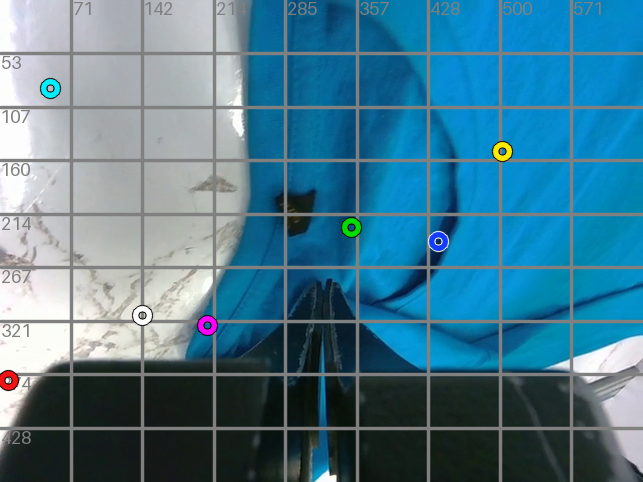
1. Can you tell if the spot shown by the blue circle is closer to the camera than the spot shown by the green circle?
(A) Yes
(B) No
B
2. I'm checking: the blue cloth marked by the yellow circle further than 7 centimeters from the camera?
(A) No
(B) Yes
B
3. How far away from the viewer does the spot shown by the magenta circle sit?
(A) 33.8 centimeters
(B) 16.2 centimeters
B
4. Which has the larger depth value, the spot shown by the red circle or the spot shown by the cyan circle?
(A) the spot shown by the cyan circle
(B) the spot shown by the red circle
B
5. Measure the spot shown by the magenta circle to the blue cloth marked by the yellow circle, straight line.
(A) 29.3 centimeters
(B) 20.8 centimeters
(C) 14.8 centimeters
C
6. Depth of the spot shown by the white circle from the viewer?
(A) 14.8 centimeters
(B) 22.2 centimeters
A
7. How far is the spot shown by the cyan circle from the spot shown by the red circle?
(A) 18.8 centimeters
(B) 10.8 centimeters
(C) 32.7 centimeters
B
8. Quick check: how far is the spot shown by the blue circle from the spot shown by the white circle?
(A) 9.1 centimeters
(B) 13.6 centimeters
B
